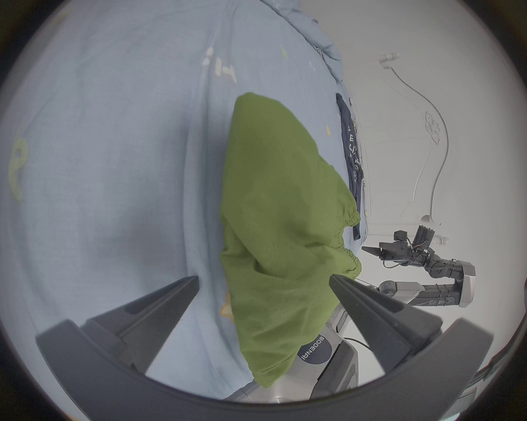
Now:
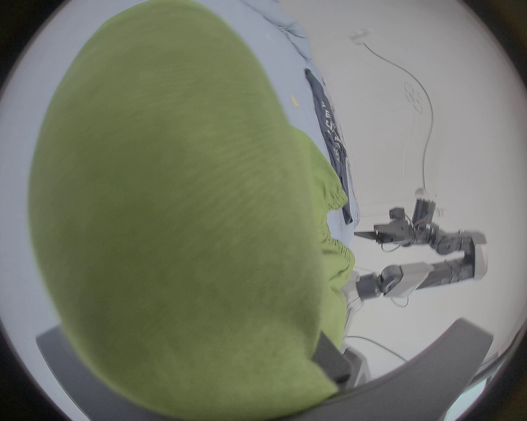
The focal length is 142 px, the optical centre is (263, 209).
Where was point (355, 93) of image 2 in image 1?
[378, 117]
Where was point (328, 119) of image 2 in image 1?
[351, 143]
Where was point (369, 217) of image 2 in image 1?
[375, 236]
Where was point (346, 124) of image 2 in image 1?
[366, 146]
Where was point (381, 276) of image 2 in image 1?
[378, 289]
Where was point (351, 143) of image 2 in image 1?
[368, 165]
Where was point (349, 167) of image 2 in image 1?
[364, 187]
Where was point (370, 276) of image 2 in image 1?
[368, 287]
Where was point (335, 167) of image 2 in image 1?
[352, 188]
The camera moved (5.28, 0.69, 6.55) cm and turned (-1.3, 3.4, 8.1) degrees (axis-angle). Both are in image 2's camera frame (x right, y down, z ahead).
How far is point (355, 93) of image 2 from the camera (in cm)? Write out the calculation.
Match in image 1: (378, 117)
Lens distortion: too large to triangulate
Depth: about 65.6 cm
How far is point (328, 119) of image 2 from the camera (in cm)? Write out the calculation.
Match in image 1: (351, 143)
Lens distortion: too large to triangulate
Depth: about 49.9 cm
